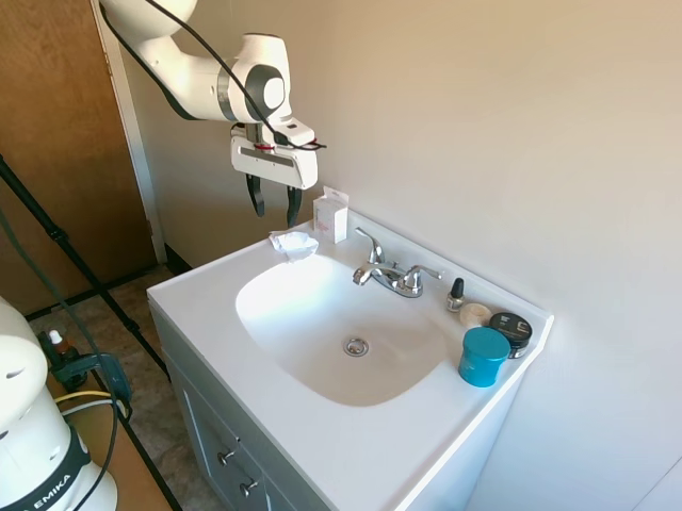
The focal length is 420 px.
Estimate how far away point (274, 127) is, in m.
0.740
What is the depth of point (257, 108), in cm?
64.0
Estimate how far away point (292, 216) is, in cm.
83.9
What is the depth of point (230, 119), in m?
0.665
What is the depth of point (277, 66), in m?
0.694
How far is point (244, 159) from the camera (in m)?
0.834
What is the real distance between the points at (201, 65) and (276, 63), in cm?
12.0
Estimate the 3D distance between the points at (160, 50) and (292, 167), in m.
0.277
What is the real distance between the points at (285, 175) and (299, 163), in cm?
5.4
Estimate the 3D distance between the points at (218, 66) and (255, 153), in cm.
19.9
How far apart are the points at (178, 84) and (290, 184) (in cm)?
24.9
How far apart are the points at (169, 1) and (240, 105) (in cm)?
20.6
